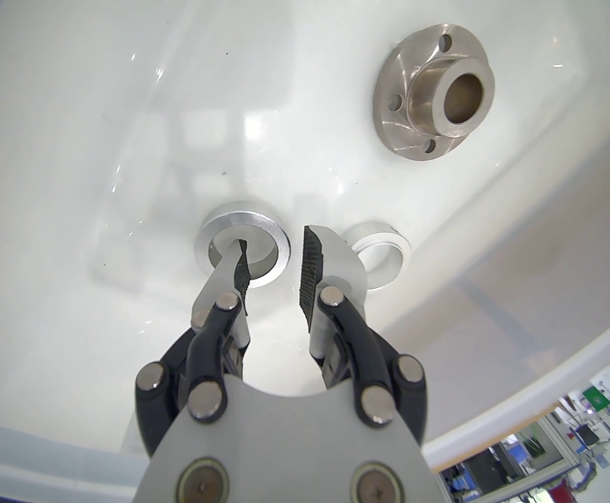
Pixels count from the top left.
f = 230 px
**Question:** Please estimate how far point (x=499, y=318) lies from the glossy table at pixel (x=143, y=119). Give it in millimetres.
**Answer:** Around 234mm.

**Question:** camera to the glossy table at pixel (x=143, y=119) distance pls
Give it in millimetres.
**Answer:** Around 90mm.

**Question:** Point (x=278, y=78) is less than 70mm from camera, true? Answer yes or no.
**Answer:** No.

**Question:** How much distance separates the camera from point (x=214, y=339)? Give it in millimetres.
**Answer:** Around 72mm.

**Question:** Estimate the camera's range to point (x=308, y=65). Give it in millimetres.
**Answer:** Around 88mm.

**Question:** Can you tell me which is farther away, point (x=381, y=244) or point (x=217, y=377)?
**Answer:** Point (x=381, y=244).

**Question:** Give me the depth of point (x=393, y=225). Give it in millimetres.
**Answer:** Around 139mm.

